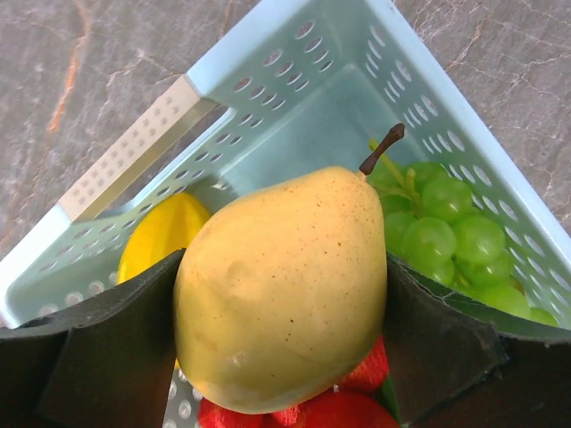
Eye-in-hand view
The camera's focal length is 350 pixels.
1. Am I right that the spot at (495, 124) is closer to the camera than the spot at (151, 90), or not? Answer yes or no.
yes
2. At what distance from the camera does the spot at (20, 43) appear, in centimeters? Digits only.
23.3
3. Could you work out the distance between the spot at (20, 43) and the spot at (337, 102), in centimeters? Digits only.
21.8
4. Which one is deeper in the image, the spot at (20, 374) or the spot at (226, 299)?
spot at (226, 299)
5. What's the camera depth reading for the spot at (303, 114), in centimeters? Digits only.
19.6
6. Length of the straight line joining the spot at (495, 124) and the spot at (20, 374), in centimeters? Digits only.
20.3
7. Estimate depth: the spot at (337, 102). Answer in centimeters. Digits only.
19.1
